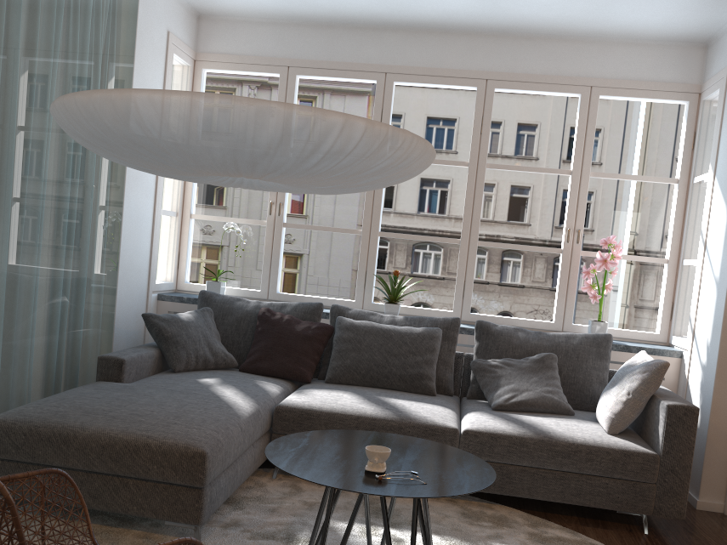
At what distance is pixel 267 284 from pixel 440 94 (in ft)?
189

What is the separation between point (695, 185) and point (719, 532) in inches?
536

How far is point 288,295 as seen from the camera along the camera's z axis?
211 inches

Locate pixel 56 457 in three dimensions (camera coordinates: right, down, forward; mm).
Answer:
(-1212, 728, 2922)

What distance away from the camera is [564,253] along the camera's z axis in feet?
16.8

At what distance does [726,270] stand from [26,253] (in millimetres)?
3619

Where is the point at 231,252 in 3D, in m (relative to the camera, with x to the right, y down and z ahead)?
(-11.24, -1.65, 64.13)

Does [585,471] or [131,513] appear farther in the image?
[585,471]

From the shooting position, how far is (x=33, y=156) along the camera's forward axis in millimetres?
3543

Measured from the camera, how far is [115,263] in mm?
4476

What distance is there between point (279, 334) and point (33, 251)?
150 cm

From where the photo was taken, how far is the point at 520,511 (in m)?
3.74

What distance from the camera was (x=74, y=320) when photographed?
405 cm

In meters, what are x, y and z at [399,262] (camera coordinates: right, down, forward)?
(2.90, -0.81, 61.30)

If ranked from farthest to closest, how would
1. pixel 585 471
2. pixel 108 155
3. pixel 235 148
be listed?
1. pixel 585 471
2. pixel 108 155
3. pixel 235 148

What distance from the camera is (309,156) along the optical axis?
247 cm

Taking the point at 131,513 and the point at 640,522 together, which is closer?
the point at 131,513

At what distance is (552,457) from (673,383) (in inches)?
59.6

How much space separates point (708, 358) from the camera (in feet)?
13.9

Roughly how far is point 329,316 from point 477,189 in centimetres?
134

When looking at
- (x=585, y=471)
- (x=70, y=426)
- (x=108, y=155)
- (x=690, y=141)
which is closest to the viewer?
(x=108, y=155)

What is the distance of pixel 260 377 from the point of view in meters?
4.39

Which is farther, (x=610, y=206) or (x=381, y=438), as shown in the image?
(x=610, y=206)
